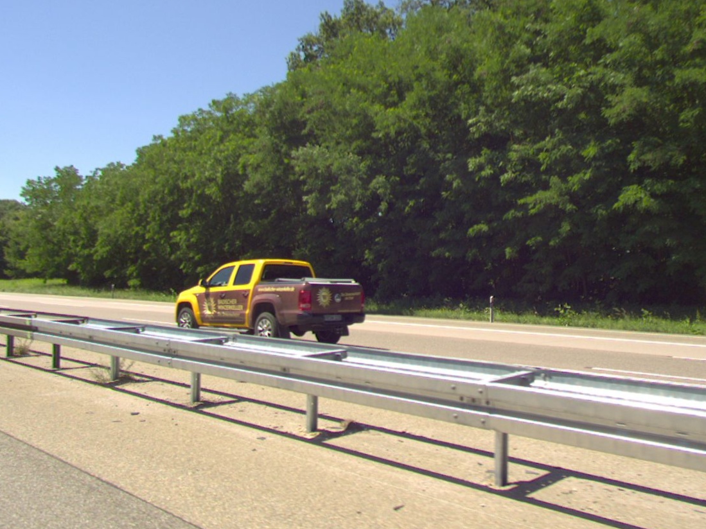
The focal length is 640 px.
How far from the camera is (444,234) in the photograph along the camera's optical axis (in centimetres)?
3121

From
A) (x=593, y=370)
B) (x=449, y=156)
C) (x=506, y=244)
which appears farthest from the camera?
(x=449, y=156)

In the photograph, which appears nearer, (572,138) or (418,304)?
(418,304)

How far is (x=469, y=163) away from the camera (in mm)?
28489

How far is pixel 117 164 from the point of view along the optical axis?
6608 cm

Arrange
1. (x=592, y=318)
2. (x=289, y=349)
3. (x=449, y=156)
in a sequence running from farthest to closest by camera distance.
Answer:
(x=449, y=156) → (x=592, y=318) → (x=289, y=349)

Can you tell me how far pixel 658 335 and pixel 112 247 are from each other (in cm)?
5253

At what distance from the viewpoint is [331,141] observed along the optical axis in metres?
35.5

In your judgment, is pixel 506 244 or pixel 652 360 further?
pixel 506 244

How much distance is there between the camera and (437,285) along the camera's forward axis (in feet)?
35.6

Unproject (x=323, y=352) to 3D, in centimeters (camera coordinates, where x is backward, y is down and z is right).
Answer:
(-1260, 166, -56)

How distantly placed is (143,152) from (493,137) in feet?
106

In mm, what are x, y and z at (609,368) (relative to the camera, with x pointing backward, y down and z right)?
(-10756, 1740, 4420)

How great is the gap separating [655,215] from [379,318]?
18197 millimetres

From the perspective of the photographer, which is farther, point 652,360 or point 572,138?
point 572,138

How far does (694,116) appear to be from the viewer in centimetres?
2256

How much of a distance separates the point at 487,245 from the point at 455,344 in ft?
65.6

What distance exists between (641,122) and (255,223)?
79.0ft

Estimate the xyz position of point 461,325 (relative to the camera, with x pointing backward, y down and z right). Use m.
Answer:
(-11.28, 1.05, 1.94)

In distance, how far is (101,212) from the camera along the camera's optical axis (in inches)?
2757

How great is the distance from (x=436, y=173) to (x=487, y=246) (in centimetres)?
432

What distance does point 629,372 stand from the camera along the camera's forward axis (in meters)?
10.2

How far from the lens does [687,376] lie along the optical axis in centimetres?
988
